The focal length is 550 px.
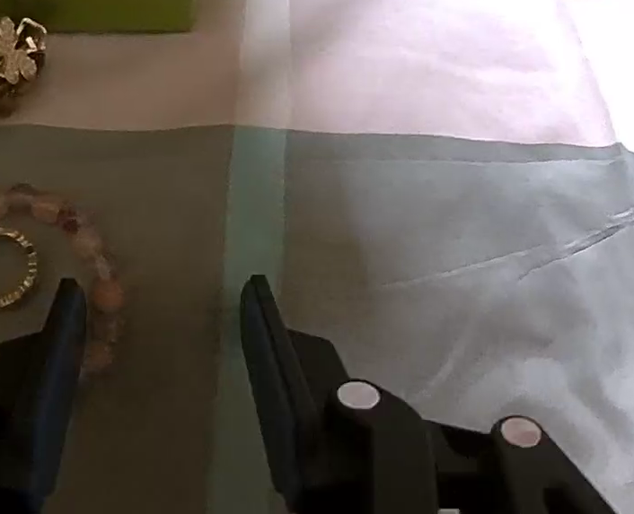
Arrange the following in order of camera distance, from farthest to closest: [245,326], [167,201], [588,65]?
[588,65]
[167,201]
[245,326]

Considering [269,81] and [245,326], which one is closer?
[245,326]

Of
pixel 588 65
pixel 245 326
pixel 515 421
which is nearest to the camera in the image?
pixel 515 421

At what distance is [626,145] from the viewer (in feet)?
0.595

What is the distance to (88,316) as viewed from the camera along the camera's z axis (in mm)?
124

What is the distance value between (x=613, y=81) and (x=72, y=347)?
0.208m

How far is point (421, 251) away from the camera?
0.150 meters

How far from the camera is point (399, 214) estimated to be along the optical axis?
0.497 feet

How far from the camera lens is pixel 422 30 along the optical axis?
0.174 meters

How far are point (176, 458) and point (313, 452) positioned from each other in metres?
0.055

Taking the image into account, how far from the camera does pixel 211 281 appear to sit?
13.4cm

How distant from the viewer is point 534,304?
6.03 inches

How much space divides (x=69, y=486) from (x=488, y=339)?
11.1 cm

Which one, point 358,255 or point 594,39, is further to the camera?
point 594,39

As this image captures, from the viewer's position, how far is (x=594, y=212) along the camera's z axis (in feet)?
0.551

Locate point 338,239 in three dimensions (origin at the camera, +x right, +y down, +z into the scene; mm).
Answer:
(6, -4, 145)

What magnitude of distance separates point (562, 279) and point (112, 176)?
0.134m

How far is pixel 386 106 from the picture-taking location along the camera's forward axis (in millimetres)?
161

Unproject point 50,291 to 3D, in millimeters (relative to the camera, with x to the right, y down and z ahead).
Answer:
(-63, 10, 123)

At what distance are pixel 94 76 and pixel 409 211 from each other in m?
0.097

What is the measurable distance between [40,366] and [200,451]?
0.168 ft

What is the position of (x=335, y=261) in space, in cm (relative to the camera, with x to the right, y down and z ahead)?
(0.5, 0.1, 14.3)

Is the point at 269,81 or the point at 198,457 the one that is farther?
the point at 269,81
